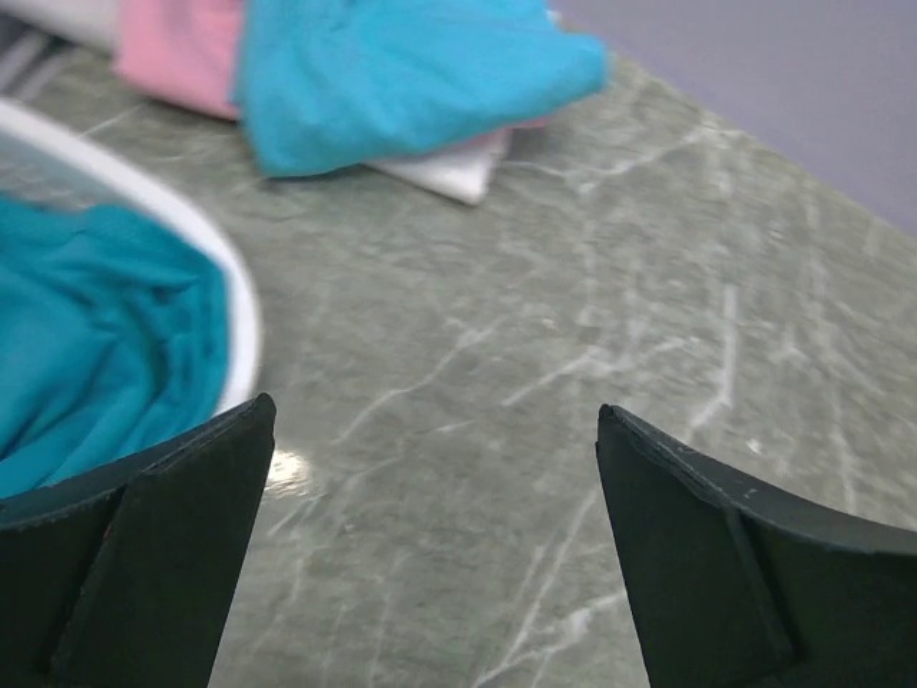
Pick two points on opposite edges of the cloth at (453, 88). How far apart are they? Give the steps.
Real span: about 21.0 cm
Edge pixels: (237, 88), (601, 88)
Span in the image = 601 - 237 = 364 px
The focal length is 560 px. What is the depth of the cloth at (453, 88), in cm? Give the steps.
Depth = focal length * real span / span in the image = 560 * 21.0 / 364 = 32.3 cm
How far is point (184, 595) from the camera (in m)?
0.10
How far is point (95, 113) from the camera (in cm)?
30.9
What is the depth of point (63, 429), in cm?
21.3
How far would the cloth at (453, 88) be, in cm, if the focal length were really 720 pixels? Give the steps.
Depth = focal length * real span / span in the image = 720 * 21.0 / 364 = 41.5 cm
